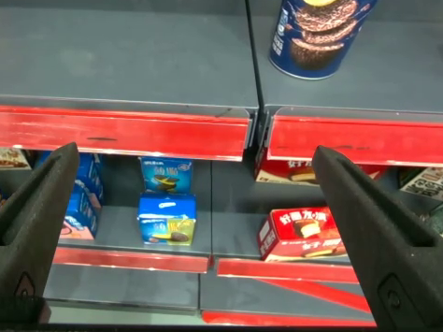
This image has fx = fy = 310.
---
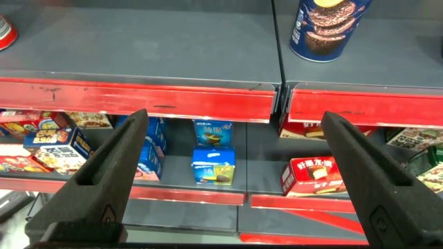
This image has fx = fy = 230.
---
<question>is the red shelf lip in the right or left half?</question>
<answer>Left.</answer>
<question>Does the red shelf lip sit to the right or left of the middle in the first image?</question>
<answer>Right.</answer>
